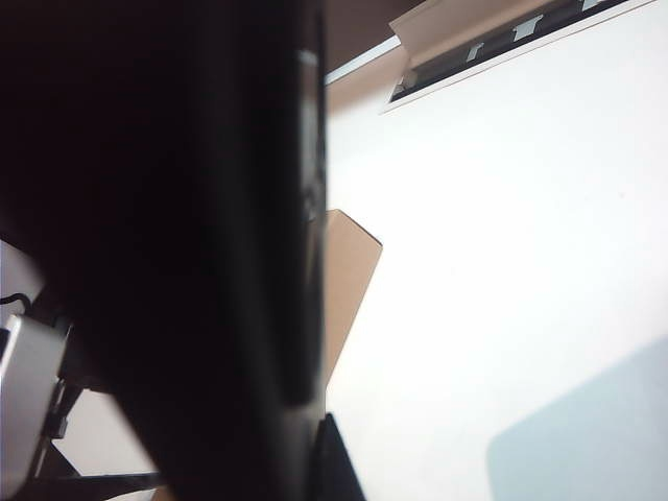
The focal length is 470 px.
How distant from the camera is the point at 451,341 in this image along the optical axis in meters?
0.342

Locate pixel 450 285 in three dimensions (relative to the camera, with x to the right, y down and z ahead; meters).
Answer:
(0.087, 0.029, 0.374)

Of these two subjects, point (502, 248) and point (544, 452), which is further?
point (502, 248)

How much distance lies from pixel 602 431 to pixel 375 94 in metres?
0.552

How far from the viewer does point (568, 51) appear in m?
0.440

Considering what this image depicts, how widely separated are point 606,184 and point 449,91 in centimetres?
26.4

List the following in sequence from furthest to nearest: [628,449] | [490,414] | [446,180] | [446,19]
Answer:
[446,19]
[446,180]
[490,414]
[628,449]

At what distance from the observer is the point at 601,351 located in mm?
267

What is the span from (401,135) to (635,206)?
308mm

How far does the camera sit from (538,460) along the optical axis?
0.258 meters

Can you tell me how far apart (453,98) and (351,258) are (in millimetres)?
234

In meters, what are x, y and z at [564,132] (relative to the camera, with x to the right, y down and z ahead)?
(0.181, -0.094, 0.385)

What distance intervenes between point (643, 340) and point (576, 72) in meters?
0.262

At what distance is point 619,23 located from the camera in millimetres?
412

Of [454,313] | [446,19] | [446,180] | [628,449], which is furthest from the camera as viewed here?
[446,19]

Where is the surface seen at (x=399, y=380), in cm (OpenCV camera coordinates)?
(4.4, 9.9, 35.6)

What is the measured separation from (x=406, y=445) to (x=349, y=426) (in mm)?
58

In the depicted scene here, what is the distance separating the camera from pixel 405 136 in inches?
22.00

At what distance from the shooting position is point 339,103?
2.517 ft

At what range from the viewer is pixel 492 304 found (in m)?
0.337

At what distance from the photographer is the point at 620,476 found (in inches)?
8.97

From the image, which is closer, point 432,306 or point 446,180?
point 432,306

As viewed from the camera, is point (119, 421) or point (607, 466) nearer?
point (607, 466)
